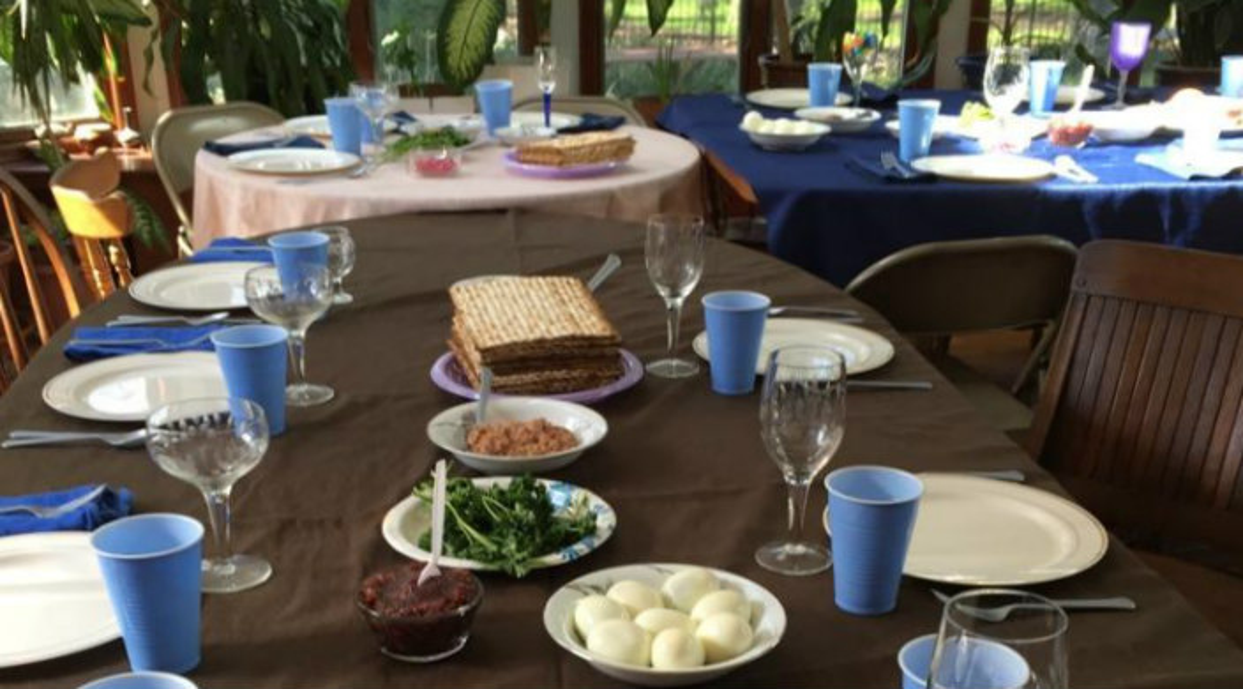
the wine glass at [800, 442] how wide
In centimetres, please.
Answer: Just about 6.7 centimetres.
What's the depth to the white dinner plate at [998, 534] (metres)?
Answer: Roughly 1.804 metres from the viewpoint.
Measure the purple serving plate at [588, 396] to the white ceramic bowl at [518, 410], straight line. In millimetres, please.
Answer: Roughly 99 millimetres.
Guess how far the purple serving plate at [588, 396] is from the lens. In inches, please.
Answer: 83.6 inches.
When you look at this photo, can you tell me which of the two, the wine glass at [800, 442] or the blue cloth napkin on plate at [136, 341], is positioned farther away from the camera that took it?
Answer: The blue cloth napkin on plate, by depth.
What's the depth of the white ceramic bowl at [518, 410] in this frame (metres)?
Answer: Around 2.054 metres.
